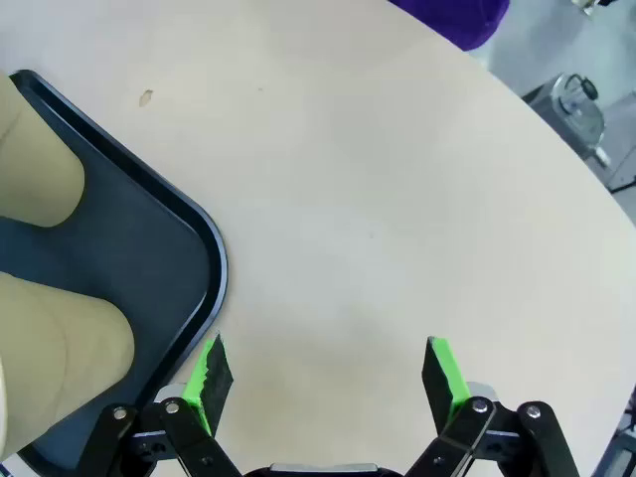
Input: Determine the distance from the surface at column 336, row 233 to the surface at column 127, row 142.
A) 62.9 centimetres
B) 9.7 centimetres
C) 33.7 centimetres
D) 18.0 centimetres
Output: D
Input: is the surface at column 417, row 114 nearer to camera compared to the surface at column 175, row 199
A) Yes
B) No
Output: B
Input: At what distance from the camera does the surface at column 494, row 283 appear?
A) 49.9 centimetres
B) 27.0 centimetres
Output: B
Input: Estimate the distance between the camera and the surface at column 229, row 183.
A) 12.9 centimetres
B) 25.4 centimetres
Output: B
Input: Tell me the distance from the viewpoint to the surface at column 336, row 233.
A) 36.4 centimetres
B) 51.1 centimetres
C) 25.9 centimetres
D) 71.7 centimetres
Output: C
